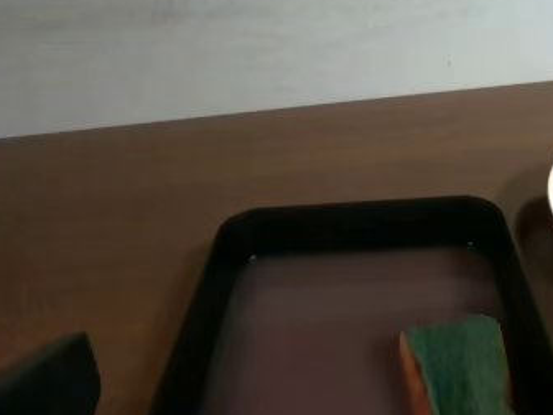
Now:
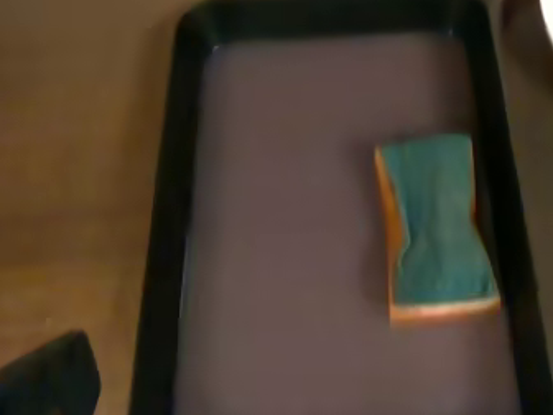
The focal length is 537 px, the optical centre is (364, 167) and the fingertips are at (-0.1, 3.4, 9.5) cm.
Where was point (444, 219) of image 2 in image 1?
[477, 395]
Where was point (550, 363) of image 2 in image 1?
out of view
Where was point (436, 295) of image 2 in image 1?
out of view
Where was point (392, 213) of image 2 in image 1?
[419, 395]
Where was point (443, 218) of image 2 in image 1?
[476, 394]
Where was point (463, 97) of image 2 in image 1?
[490, 299]
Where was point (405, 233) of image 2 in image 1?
[434, 414]
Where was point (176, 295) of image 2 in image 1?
out of view
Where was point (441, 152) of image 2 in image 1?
[468, 329]
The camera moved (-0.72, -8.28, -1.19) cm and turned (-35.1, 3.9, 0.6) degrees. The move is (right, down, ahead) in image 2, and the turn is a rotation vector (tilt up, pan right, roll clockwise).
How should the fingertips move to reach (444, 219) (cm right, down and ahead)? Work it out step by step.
Match in image 1: (477, 395)
Lens distortion: small
Corrected for the turn = (477, 395) rotated by (35.1, -3.9, -0.6) degrees = (433, 50)
Parallax in y = 50 - 219 = -169 px
Pixels from centre = 50 - 167 = -117 px
Depth = (focal length * move down - pixels from centre * move ahead) / parallax = (537 * (-8.28) - (-117) * (-1.19)) / (-169) = (-4446.36 - 139.23) / (-169) = -4585.59 / (-169) = 27.1 cm
Right of the camera = (x - centre x) * depth / focal length = (444 - 364) * 27.1 / 537 = 4.0 cm
Down from the camera = (y - centre y) * depth / focal length = (219 - 167) * 27.1 / 537 = 2.6 cm
From the fingertips = (right, down, depth) - fingertips = (4.0, 2.6, 27.1) - (-0.1, 3.4, 9.5) = (4.1, -0.8, 17.6) cm
Between the fingers? no
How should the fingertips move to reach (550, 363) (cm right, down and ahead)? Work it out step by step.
Match in image 1: out of view, so can't triangulate
Estimated depth: about 24.6 cm
Right of the camera = (x - centre x) * depth / focal length = (550 - 364) * 24.6 / 537 = 8.5 cm
Down from the camera = (y - centre y) * depth / focal length = (363 - 167) * 24.6 / 537 = 9.0 cm
From the fingertips = (right, down, depth) - fingertips = (8.5, 9.0, 24.6) - (-0.1, 3.4, 9.5) = (8.6, 5.6, 15.1) cm
Between the fingers? no
